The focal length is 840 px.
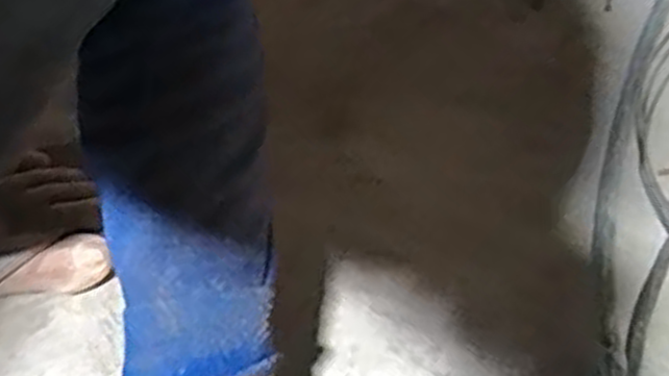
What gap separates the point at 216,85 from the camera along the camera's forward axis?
0.330 m

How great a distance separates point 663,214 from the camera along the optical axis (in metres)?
0.483

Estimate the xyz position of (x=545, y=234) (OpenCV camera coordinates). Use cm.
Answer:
(12.8, 2.8, 50.2)

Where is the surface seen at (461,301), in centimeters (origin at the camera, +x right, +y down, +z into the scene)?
(7.3, 6.5, 48.4)

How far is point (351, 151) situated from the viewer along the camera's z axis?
56.7 cm

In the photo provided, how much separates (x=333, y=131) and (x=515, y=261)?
16.1cm

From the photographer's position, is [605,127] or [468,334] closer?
[468,334]

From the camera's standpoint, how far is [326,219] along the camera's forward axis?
0.529 meters

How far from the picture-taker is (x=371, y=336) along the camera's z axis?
466 millimetres

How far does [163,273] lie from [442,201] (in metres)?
0.239

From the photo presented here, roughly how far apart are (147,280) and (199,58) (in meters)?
0.091

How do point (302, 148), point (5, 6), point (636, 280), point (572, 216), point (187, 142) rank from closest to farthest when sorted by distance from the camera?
point (5, 6) → point (187, 142) → point (636, 280) → point (572, 216) → point (302, 148)

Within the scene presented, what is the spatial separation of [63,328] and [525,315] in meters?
0.265

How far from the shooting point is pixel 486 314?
18.67 inches

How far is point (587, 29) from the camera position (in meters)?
0.598

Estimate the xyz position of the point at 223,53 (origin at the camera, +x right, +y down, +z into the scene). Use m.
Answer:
(-0.043, -0.053, 0.328)

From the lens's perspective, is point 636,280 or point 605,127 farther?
point 605,127

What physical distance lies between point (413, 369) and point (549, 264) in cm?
10.5

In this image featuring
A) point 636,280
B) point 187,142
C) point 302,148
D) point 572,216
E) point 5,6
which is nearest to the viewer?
point 5,6

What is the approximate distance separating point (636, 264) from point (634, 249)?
0.58 inches

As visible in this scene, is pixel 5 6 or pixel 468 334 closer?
pixel 5 6

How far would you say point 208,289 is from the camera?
34.0cm

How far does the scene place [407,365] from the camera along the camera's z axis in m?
0.454
